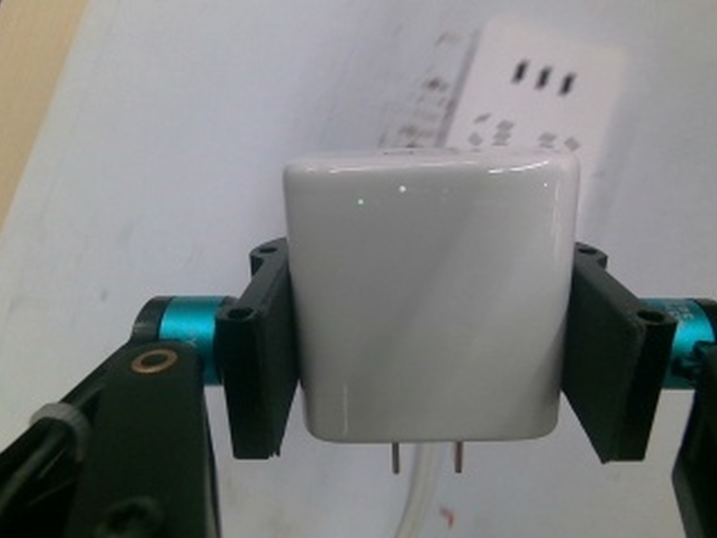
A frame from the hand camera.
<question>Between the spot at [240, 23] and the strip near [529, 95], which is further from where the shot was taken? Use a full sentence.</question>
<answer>Of the strip near [529, 95] and the spot at [240, 23], the more distant from the viewpoint is the spot at [240, 23].</answer>
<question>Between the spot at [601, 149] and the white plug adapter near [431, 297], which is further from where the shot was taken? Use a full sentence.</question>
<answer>Of the white plug adapter near [431, 297] and the spot at [601, 149], the more distant from the viewpoint is the spot at [601, 149].</answer>
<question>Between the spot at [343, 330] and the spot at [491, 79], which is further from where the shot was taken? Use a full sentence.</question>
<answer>Of the spot at [491, 79] and the spot at [343, 330], the more distant from the viewpoint is the spot at [491, 79].</answer>
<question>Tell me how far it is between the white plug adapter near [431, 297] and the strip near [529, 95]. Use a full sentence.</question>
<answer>The white plug adapter near [431, 297] and the strip near [529, 95] sit about 0.236 m from each other.</answer>
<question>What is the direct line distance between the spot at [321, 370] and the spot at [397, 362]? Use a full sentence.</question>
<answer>A straight line from the spot at [321, 370] to the spot at [397, 362] would be 0.015 m long.</answer>
